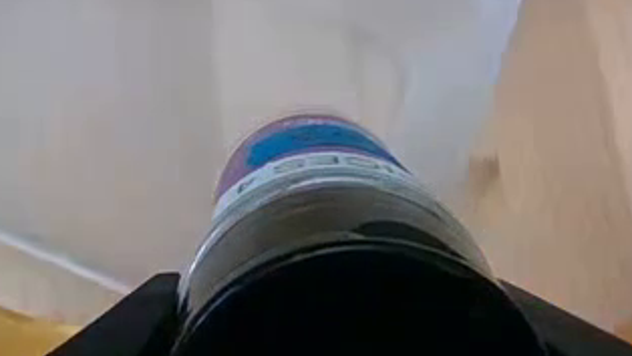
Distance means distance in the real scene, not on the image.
* **pixel (502,314) → pixel (133,67) length:** 17.2 centimetres
* **viewer distance to pixel (302,95):** 22.4 centimetres
* **pixel (133,67) z-depth:** 21.4 centimetres
* **depth to pixel (502,314):** 7.1 centimetres
